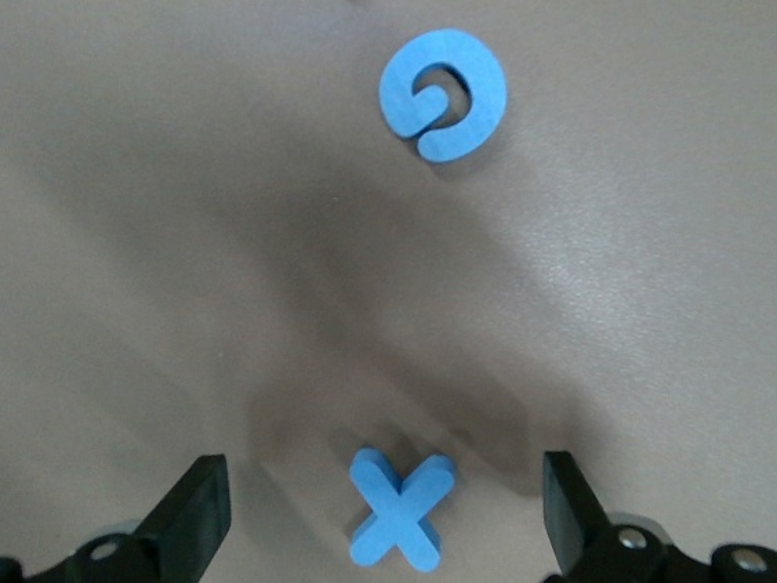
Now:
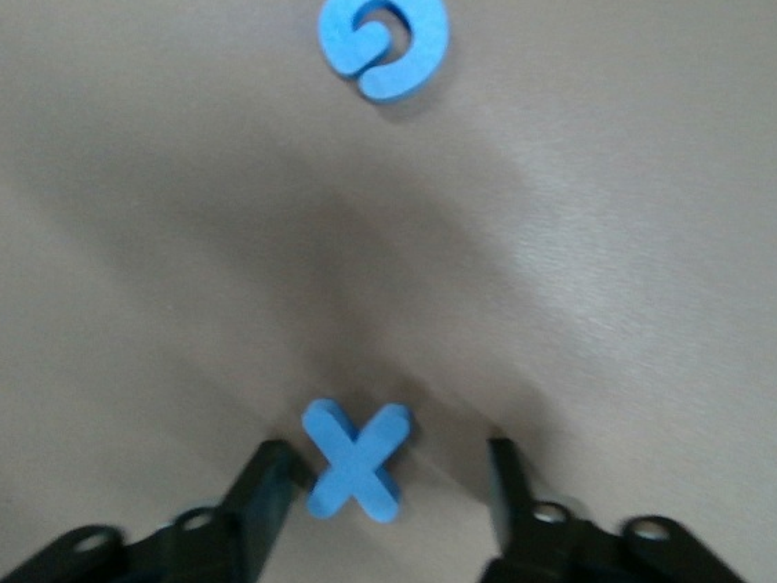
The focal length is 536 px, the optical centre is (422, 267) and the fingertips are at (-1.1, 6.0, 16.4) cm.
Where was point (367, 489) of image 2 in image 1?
[410, 539]
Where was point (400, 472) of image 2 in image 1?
[442, 522]
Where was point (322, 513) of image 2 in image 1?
[364, 560]
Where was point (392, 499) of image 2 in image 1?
[434, 549]
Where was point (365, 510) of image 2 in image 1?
[407, 559]
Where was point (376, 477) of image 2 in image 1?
[419, 527]
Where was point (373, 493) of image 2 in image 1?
[416, 543]
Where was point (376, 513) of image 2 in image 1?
[417, 562]
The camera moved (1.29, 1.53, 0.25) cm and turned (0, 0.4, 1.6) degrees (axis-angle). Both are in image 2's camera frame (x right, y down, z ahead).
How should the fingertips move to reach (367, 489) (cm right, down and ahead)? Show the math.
Same point in image 1: (410, 539)
Lens distortion: small
With the camera's turn undone = (410, 539) rotated by (0, -0.4, -1.6) degrees = (414, 539)
Parallax in y = 539 - 489 = 50 px
Pixels from centre = 539 - 267 = 272 px
Depth = (focal length × move down - pixels from centre × move ahead) / parallax = (536 × 1.53 - 272 × 0.25) / 50 = (820.08 - 68) / 50 = 752.08 / 50 = 15.0 cm
Right of the camera = (x - centre x) × depth / focal length = (367 - 422) × 15.0 / 536 = -1.5 cm
Down from the camera = (y - centre y) × depth / focal length = (489 - 267) × 15.0 / 536 = 6.2 cm
From the fingertips = (right, down, depth) - fingertips = (-1.5, 6.2, 15.0) - (-1.1, 6.0, 16.4) = (-0.4, 0.2, -1.4) cm
If I closed now, would that point be between the fingertips? yes
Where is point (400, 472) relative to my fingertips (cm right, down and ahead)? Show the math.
Same point in image 1: (442, 522)
Lens distortion: small
With the camera's turn undone = (442, 522) rotated by (0, -0.4, -1.6) degrees = (445, 521)
Parallax in y = 521 - 472 = 49 px
Pixels from centre = 521 - 267 = 254 px
Depth = (focal length × move down - pixels from centre × move ahead) / parallax = (536 × 1.53 - 254 × 0.25) / 49 = (820.08 - 63.5) / 49 = 756.58 / 49 = 15.4 cm
Right of the camera = (x - centre x) × depth / focal length = (400 - 422) × 15.4 / 536 = -0.6 cm
Down from the camera = (y - centre y) × depth / focal length = (472 - 267) × 15.4 / 536 = 5.9 cm
From the fingertips = (right, down, depth) - fingertips = (-0.6, 5.9, 15.4) - (-1.1, 6.0, 16.4) = (0.5, -0.1, -1.0) cm
If I closed now, would that point be between the fingertips? yes
